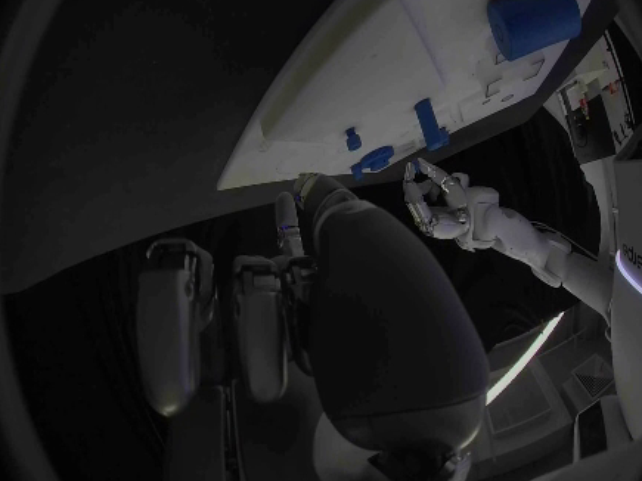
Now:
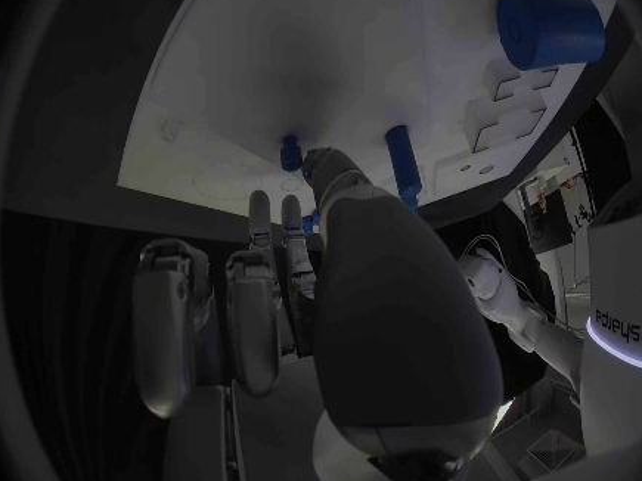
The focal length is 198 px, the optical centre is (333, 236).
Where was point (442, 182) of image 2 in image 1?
[467, 113]
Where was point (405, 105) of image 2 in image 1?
[425, 89]
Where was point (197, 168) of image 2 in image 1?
[280, 160]
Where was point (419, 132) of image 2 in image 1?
[439, 96]
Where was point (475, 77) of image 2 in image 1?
[478, 48]
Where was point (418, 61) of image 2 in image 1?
[430, 67]
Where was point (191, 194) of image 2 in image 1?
[272, 176]
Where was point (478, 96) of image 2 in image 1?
[485, 57]
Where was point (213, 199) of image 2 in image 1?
[288, 174]
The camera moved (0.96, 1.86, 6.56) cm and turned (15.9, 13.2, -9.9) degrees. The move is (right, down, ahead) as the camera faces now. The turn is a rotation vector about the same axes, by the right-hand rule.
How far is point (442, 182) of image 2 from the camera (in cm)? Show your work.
Match in image 1: (467, 113)
Lens distortion: too large to triangulate
Depth ≈ 24.7 cm
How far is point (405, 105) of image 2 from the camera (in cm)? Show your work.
Match in image 1: (425, 89)
Lens distortion: too large to triangulate
Depth ≈ 10.1 cm
